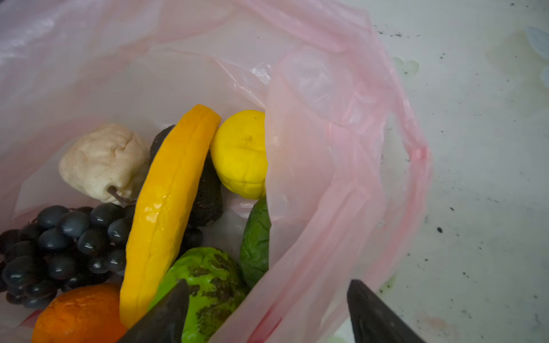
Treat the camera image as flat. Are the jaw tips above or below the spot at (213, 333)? The jaw tips appear above the spot at (213, 333) in the camera image.
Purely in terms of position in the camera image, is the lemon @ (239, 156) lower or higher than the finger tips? The lemon @ (239, 156) is higher in the camera image.
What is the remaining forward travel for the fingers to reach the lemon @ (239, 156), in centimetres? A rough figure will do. Around 7 centimetres to go.
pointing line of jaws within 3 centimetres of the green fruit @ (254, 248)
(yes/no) yes
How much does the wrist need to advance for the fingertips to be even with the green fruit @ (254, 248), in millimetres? The green fruit @ (254, 248) is 37 millimetres ahead.
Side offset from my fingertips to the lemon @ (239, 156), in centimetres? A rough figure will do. About 2 centimetres to the left.
